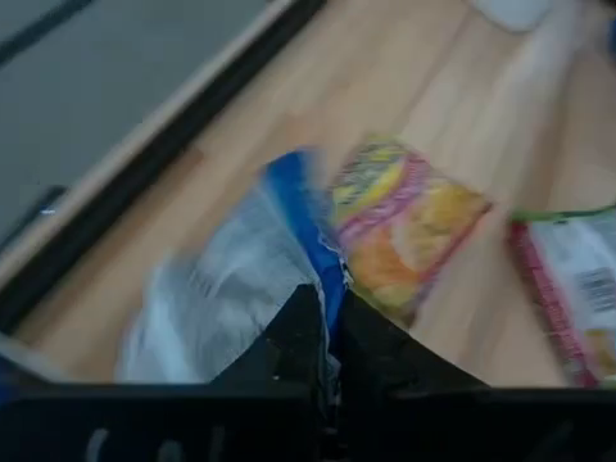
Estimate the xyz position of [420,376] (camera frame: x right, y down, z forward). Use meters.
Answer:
(0.016, 0.021, 0.062)

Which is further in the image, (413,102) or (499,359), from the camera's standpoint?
(413,102)

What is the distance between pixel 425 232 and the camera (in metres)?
0.278

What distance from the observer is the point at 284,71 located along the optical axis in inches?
14.07

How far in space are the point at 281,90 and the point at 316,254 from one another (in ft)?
0.890

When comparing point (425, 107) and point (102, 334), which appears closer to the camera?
point (102, 334)

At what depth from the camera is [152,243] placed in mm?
265

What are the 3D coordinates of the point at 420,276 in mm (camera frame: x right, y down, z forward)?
(71, 29, 265)

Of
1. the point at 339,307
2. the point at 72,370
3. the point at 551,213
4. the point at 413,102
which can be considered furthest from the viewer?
the point at 413,102

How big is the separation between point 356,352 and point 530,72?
0.469 metres

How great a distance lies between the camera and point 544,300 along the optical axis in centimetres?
31.3

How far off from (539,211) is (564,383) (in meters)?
0.141

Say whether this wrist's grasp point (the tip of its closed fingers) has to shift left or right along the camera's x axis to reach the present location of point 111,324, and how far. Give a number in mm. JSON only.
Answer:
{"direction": "left", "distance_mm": 122}

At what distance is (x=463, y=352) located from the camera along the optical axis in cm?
28.9

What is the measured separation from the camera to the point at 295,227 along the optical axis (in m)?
0.118

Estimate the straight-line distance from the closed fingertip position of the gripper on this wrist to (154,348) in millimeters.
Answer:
147

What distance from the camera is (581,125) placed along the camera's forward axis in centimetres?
42.3

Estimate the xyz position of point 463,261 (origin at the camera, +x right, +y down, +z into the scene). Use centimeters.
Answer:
(11.8, 2.3, 32.1)

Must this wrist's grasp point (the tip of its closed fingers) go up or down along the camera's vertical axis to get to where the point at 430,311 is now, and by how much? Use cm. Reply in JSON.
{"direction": "down", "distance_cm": 3.6}

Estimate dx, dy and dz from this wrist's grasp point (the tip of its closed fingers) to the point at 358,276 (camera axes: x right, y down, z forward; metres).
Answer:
(0.026, 0.008, 0.152)

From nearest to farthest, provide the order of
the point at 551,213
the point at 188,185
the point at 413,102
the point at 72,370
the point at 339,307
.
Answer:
the point at 339,307, the point at 72,370, the point at 188,185, the point at 551,213, the point at 413,102

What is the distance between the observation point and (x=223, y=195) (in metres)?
0.292

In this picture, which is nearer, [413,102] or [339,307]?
[339,307]

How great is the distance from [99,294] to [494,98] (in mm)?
388

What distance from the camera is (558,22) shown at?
491 millimetres

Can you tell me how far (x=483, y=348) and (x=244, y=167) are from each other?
0.212 meters

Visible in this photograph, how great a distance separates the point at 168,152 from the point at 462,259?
23.2 cm
